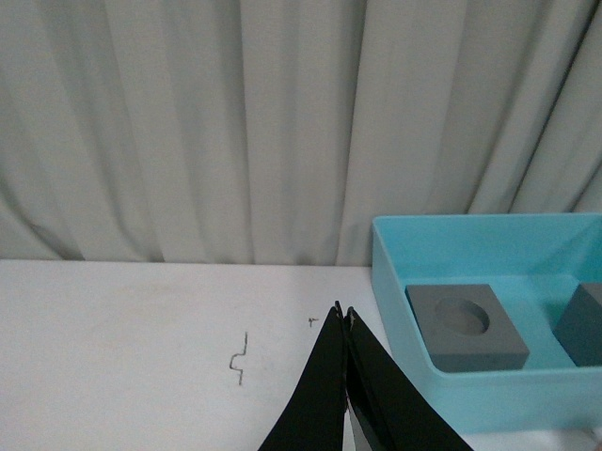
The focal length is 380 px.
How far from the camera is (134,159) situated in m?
0.457

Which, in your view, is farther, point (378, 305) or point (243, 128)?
point (378, 305)

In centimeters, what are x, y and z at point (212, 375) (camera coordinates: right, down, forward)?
(-9.5, 15.5, 40.2)

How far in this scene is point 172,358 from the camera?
0.420 meters

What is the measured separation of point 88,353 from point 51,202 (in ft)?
0.706

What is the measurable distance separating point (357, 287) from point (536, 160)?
0.271m

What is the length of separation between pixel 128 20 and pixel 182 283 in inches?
12.69

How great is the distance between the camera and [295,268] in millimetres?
551

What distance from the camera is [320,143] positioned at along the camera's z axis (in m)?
0.434

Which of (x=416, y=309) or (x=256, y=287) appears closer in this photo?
(x=416, y=309)

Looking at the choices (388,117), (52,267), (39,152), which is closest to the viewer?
(388,117)

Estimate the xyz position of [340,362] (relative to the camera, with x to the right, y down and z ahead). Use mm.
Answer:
(8, 27, 77)

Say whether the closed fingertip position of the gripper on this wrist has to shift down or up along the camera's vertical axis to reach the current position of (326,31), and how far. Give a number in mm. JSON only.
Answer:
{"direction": "up", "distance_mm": 216}

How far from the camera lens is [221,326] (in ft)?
1.504

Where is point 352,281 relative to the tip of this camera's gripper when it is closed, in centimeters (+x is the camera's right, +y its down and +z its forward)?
(6.3, 4.9, 42.4)

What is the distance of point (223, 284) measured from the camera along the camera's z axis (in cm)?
52.2

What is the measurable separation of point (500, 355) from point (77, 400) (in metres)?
0.408

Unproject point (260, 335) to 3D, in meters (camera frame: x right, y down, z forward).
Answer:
(-0.049, 0.125, 0.447)

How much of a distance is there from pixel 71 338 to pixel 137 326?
75 millimetres

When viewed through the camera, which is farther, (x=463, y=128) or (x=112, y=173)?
(x=112, y=173)

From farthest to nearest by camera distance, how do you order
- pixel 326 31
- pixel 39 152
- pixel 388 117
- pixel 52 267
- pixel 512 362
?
1. pixel 52 267
2. pixel 39 152
3. pixel 388 117
4. pixel 326 31
5. pixel 512 362

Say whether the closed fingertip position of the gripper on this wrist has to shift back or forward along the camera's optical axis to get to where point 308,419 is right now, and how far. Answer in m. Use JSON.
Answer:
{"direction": "back", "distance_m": 0.039}

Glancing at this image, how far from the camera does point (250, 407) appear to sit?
370 mm

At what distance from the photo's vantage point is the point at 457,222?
1.579 ft

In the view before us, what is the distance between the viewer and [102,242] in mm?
535

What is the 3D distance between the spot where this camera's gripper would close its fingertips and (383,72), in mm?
338

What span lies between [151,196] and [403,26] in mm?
345
